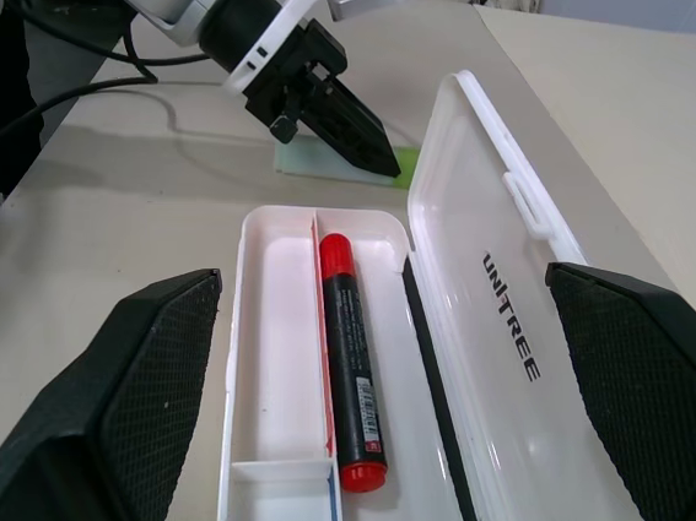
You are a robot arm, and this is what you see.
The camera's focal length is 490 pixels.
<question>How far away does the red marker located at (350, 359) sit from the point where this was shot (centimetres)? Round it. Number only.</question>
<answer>19</answer>
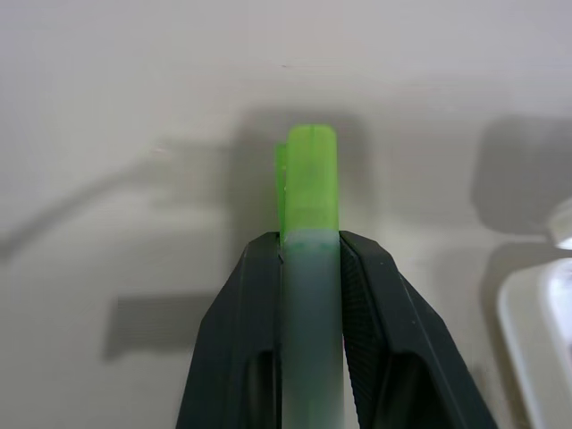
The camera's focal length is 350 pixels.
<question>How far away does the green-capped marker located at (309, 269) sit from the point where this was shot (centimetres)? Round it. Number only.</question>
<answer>9</answer>
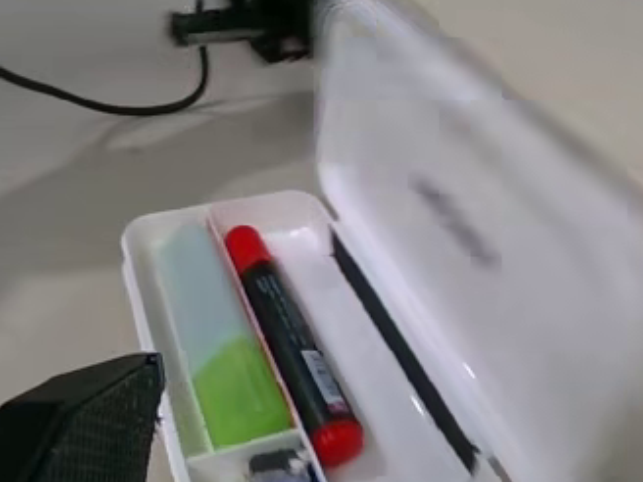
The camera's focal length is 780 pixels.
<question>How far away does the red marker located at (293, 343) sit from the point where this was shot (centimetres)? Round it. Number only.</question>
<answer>26</answer>
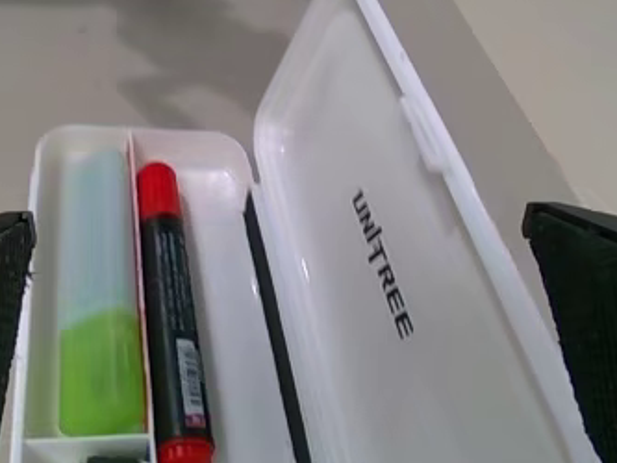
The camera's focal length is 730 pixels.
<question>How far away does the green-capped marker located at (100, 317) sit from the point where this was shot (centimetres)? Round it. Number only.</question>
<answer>22</answer>
